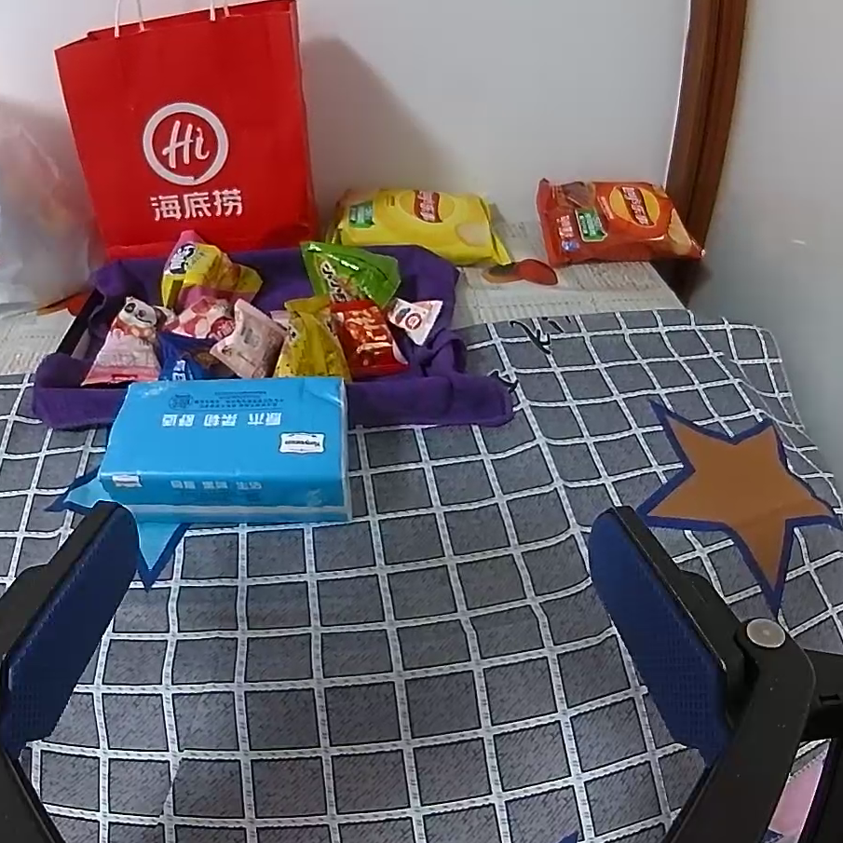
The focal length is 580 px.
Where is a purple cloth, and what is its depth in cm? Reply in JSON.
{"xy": [433, 393], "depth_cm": 41.0}
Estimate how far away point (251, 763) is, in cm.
23.7
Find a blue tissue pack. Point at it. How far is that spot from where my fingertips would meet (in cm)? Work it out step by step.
Where the fingertips would meet: pixel (368, 507), depth ≈ 12.9 cm
Blue tissue pack: pixel (205, 453), depth ≈ 33.5 cm
Ahead = object depth - fingertip depth = 33.5 - 12.9 = 20.6 cm
Right of the fingertips ≈ -9.7 cm
Down from the fingertips ≈ 2.6 cm
Total distance = √(ahead² + right² + down²) = √(20.6² + (-9.7)² + 2.6²) = 22.9 cm
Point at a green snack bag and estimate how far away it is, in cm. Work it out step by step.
Pixel: (340, 272)
Opposite edges: (306, 267), (398, 283)
Apparent span = √((398 - 306)² + (283 - 267)²) = 93 px
Actual span ≈ 8.3 cm
Depth = focal length × actual span / apparent span = 580 × 8.3 / 93 = 51.8 cm
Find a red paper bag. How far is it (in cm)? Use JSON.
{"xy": [184, 108], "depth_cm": 47.6}
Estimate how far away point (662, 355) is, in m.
0.478
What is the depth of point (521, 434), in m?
0.408
